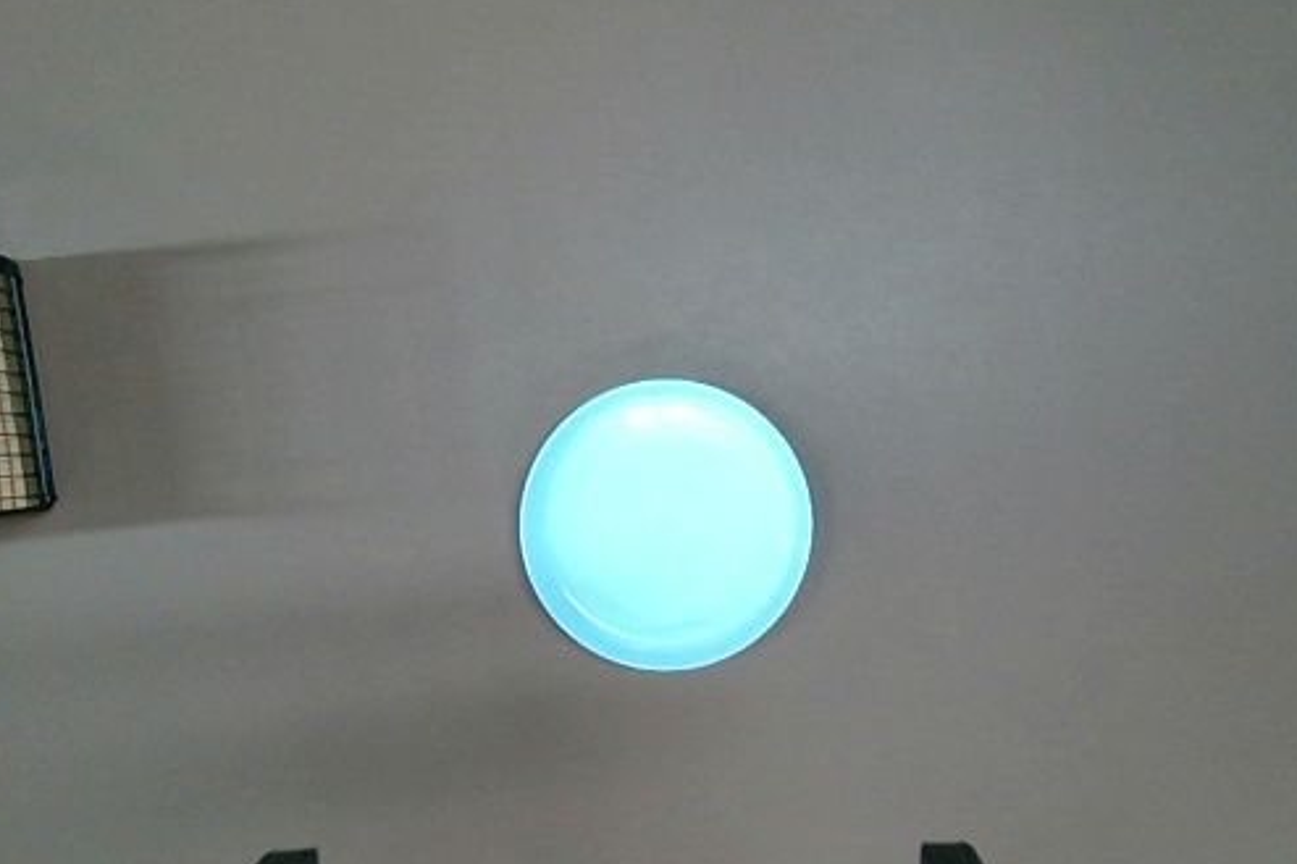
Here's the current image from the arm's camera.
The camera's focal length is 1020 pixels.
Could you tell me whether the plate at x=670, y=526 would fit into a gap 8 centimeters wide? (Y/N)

N

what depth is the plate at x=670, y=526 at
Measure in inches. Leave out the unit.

26.0

